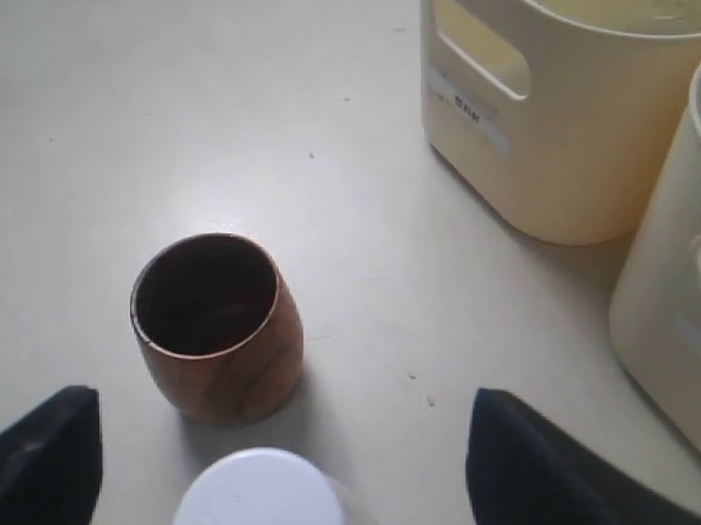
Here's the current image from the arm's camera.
object width the wooden cup at [212, 309] (centimetres)	7
